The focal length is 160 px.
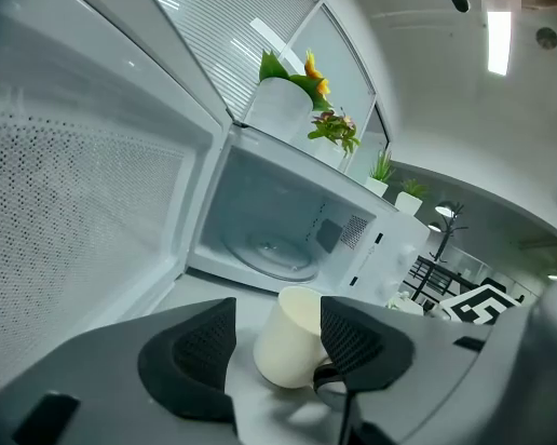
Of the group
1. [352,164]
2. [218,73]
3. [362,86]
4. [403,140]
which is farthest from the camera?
[403,140]

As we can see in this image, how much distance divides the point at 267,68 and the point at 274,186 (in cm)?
31.2

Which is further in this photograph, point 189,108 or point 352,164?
point 352,164

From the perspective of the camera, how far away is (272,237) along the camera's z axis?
1.537 feet

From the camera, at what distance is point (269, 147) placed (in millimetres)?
216

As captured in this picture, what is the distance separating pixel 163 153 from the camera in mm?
107

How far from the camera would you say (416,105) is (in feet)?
5.915

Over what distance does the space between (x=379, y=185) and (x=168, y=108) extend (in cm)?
39.3

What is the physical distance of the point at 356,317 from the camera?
0.213ft

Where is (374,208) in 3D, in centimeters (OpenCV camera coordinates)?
(17.3, -2.4, 27.0)

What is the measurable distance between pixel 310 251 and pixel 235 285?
0.256 metres

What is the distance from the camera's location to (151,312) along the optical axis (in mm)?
148

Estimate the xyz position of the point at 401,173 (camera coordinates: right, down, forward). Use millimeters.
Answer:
(2272, -907, 2526)

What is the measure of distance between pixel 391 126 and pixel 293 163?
8.236 feet

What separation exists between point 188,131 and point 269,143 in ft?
0.397

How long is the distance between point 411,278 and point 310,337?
12.638ft

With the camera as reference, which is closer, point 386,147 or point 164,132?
point 164,132

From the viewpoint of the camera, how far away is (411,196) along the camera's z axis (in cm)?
29.2

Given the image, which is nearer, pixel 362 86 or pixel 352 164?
pixel 362 86

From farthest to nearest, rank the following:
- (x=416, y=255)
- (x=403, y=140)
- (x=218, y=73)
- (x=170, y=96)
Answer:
1. (x=403, y=140)
2. (x=218, y=73)
3. (x=416, y=255)
4. (x=170, y=96)

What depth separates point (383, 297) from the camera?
0.939ft

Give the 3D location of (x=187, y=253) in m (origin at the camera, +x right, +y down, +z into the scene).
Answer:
(-0.134, 0.046, 0.221)

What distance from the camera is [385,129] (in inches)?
71.04
